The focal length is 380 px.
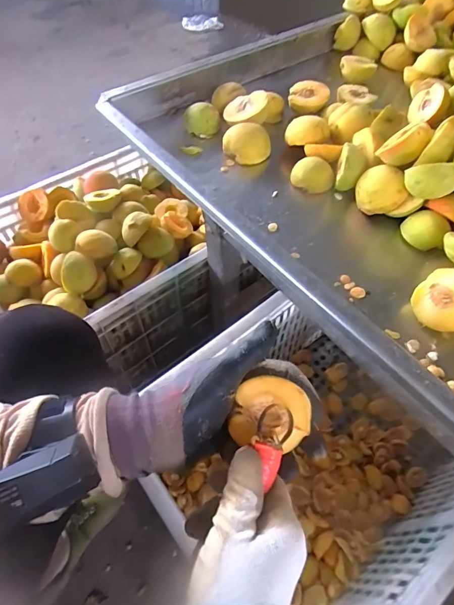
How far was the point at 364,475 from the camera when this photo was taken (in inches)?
26.19

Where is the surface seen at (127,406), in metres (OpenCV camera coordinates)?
(-0.069, 0.072, 0.264)

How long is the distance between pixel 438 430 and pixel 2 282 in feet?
2.24

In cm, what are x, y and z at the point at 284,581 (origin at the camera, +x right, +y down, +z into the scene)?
(3.3, 16.0, 21.8)

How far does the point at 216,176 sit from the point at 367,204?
215mm

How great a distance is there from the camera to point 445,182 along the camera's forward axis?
42.4 cm

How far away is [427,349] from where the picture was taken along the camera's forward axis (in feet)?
1.27

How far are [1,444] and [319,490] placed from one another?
20.23 inches

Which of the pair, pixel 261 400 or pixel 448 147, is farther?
pixel 448 147

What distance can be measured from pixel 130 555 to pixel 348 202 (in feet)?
2.14

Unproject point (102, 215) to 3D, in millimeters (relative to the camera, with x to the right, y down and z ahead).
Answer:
(-228, -159, 696)

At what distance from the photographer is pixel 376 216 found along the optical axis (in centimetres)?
50.5

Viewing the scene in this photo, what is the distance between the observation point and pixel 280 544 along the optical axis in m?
0.22

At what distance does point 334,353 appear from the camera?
828mm

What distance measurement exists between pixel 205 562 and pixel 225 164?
494 mm

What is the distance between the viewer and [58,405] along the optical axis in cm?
26.8

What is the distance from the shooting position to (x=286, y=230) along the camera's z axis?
1.595 feet

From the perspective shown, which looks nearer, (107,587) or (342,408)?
(107,587)

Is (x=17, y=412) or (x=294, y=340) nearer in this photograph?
(x=17, y=412)

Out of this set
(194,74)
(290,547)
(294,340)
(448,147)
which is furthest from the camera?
(294,340)

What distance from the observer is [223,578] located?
0.686ft

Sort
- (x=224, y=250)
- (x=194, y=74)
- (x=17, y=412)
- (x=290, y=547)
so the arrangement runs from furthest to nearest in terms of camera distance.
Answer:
(x=194, y=74) → (x=224, y=250) → (x=17, y=412) → (x=290, y=547)

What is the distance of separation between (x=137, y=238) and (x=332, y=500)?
1.752 feet
